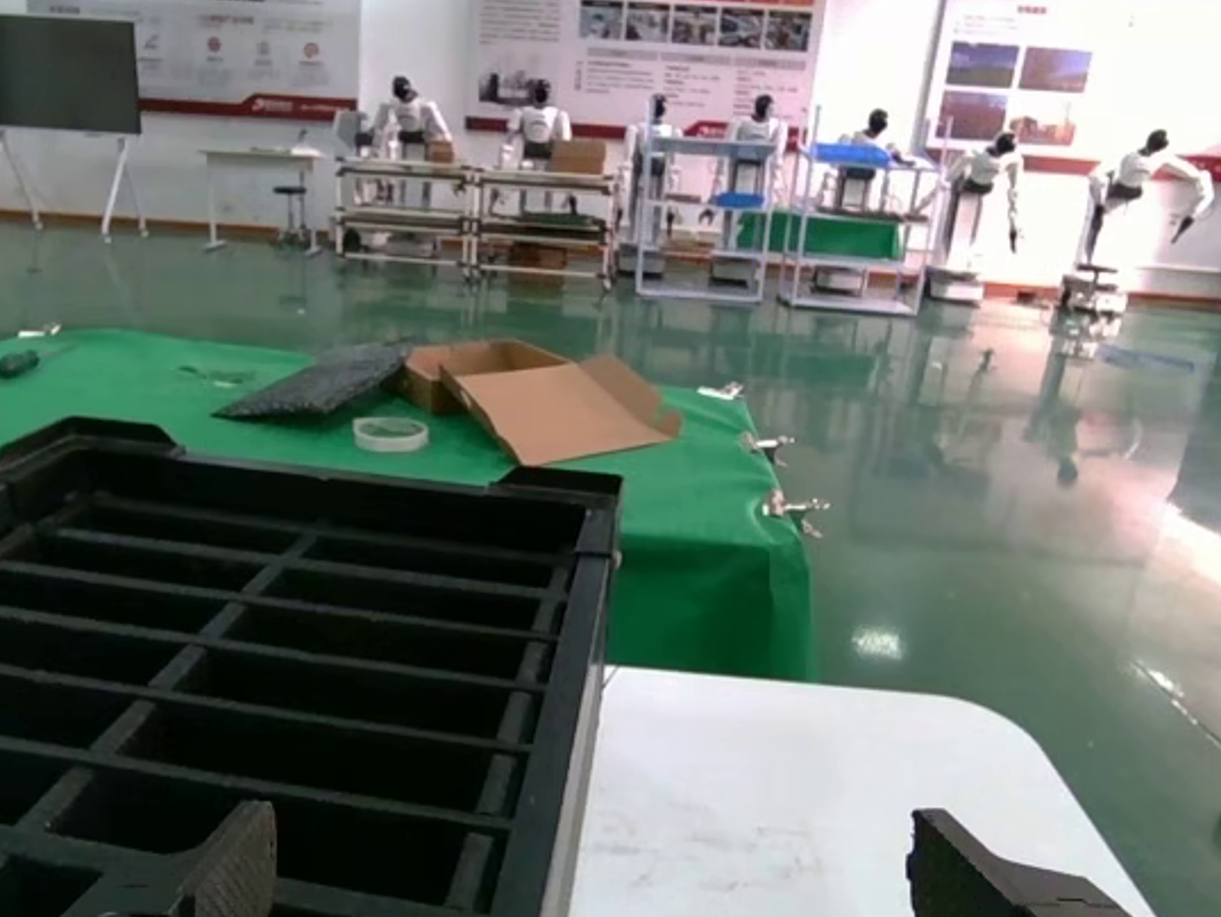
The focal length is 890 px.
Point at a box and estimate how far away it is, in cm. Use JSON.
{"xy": [545, 409], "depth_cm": 117.3}
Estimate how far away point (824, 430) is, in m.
3.871
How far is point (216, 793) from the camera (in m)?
0.293
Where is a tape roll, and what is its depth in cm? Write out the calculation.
Pixel: (380, 432)
Edge pixels: (355, 435), (427, 435)
Size in pixels = 427 - 355 = 72 px
Physical size: about 8.7 cm
Distance = focal length * physical size / size in pixels = 890 * 8.7 / 72 = 107.5 cm
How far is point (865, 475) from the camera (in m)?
3.390
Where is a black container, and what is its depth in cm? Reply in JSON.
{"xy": [132, 636], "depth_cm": 37.4}
